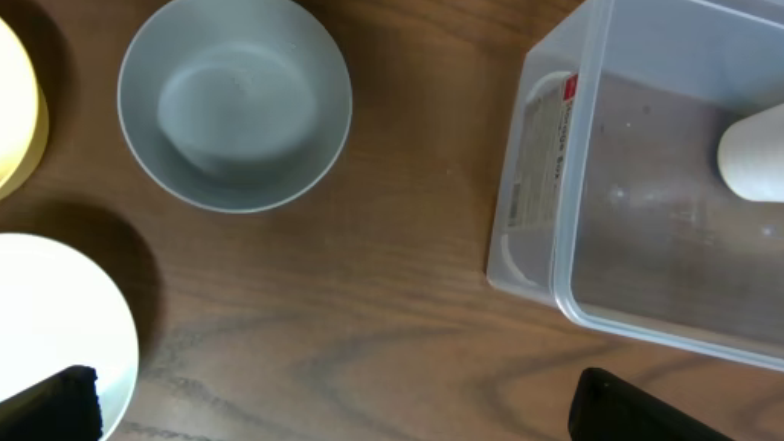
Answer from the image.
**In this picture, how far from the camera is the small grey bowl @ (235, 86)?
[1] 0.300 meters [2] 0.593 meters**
[1]

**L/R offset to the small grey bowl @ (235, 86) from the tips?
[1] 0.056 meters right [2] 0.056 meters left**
[2]

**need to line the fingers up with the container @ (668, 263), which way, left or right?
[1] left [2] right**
[2]

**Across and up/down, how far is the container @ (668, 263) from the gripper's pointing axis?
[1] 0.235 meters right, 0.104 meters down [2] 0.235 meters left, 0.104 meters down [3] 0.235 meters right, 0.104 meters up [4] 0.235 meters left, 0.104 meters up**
[1]

